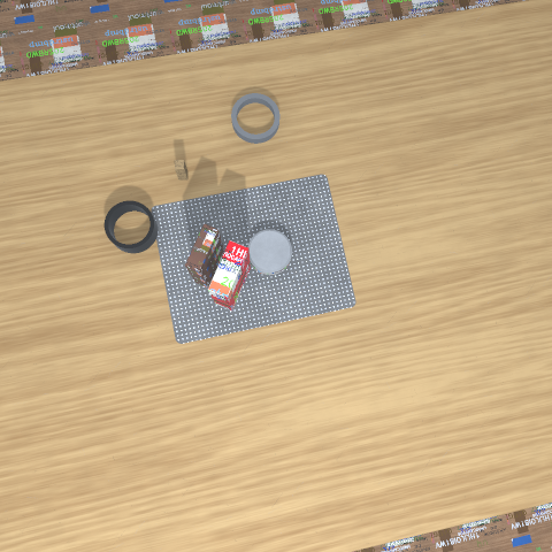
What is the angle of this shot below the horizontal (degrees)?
About 81 deg.
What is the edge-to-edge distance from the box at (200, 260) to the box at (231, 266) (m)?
About 0.025 meters.
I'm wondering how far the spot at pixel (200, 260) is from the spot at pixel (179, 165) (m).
About 0.247 meters.
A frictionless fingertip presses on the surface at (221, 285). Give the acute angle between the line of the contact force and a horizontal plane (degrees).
About 89 deg.
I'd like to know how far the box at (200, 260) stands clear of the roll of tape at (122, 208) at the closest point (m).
About 0.105 meters.
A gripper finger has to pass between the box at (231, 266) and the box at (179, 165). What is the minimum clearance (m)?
About 0.188 meters.
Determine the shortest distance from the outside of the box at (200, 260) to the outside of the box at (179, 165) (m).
About 0.143 meters.
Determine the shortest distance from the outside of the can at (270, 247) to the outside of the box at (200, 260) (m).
About 0.045 meters.
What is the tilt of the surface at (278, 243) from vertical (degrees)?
About 89 deg.
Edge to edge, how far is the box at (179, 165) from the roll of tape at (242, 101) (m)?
About 0.123 meters.
